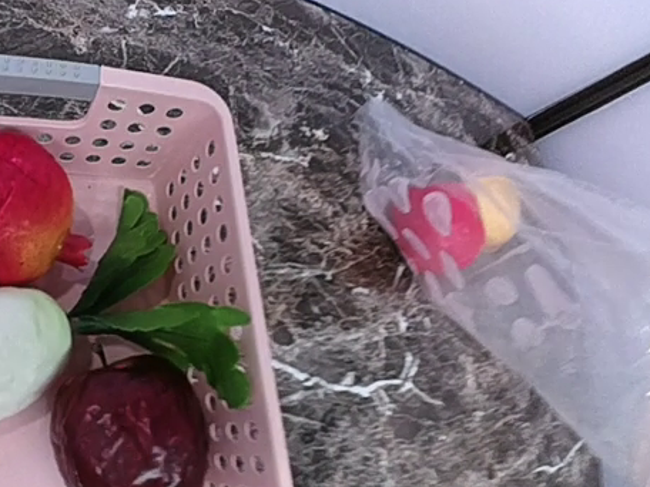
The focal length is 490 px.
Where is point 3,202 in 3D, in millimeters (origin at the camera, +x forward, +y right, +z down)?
(165, -127, -18)

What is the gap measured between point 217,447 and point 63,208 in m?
0.132

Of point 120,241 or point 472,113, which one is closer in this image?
point 120,241

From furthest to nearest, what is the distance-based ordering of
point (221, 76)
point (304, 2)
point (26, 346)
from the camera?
point (304, 2), point (221, 76), point (26, 346)

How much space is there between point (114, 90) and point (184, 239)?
0.087 m

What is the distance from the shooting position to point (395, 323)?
373mm

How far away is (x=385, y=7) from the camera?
20.43 inches

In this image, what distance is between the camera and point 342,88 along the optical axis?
17.14 inches

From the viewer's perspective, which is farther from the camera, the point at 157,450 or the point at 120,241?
the point at 120,241

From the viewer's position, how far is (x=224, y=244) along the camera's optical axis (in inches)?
8.56

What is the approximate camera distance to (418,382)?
0.369 meters

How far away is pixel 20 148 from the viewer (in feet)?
0.581

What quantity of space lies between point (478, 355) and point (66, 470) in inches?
14.30

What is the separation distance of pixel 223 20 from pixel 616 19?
531 mm

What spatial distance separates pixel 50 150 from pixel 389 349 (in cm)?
26.8

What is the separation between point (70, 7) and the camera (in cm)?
28.5

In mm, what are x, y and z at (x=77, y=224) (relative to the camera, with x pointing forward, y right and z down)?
(243, -134, -12)

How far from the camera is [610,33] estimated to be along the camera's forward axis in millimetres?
574

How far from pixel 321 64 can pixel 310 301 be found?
22.6 cm

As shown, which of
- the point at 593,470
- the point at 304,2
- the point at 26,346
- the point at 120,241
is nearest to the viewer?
the point at 26,346

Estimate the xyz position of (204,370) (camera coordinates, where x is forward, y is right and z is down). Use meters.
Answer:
(0.223, -0.057, 0.061)

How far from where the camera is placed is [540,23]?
21.93 inches

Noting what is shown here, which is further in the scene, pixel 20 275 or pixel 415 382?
pixel 415 382
